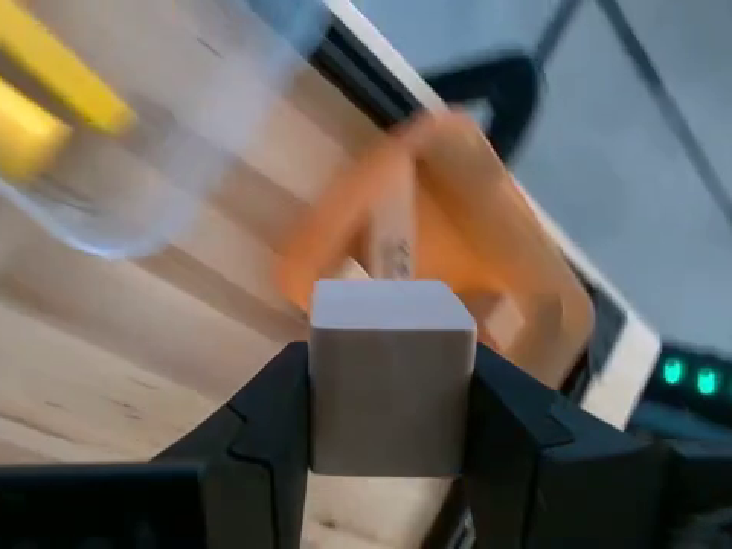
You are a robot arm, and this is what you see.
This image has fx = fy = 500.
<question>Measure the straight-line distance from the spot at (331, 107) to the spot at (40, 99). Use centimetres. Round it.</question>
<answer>15 cm</answer>
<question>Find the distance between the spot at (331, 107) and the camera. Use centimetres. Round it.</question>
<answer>28 cm</answer>
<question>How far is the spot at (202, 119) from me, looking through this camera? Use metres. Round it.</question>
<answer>0.25 m</answer>
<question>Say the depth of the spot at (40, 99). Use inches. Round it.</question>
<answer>8 in</answer>
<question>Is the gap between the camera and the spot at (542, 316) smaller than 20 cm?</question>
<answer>no</answer>
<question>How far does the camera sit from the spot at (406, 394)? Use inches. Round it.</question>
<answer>3 in</answer>
